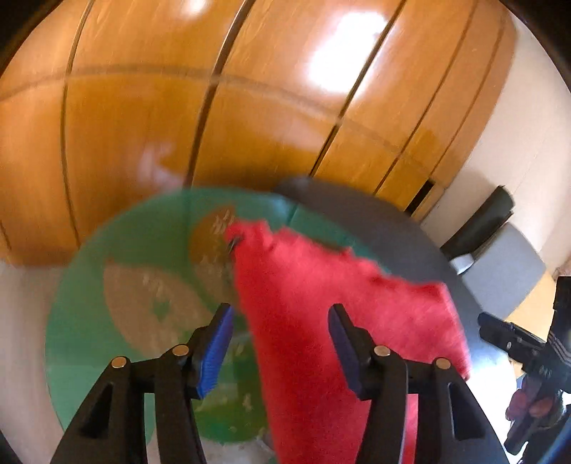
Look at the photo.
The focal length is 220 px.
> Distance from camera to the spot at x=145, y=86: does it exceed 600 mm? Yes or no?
No
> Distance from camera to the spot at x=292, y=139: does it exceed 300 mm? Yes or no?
Yes
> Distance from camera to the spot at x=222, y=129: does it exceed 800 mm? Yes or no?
No
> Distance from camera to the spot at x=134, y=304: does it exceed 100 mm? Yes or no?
Yes
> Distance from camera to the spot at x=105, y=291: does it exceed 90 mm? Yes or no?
Yes
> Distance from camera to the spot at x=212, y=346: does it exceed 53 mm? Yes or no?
Yes
